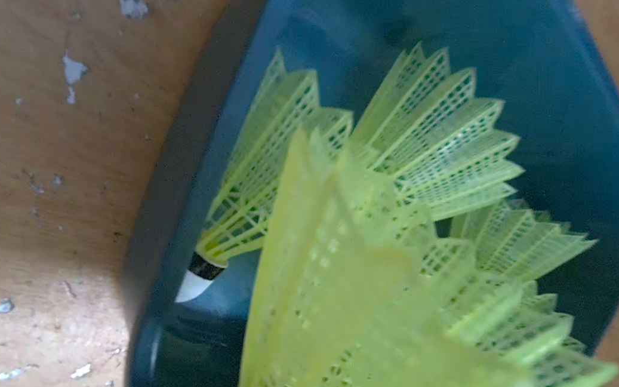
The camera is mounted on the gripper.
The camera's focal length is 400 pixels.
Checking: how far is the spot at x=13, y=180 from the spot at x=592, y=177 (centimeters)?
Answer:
23.5 cm.
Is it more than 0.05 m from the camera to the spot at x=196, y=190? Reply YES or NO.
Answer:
YES.
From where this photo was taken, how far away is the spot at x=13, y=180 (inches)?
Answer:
4.4 in.
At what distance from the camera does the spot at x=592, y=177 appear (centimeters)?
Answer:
20.8 cm.
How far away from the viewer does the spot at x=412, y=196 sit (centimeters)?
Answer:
16.7 cm.
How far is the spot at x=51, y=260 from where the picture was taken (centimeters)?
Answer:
12.1 cm.
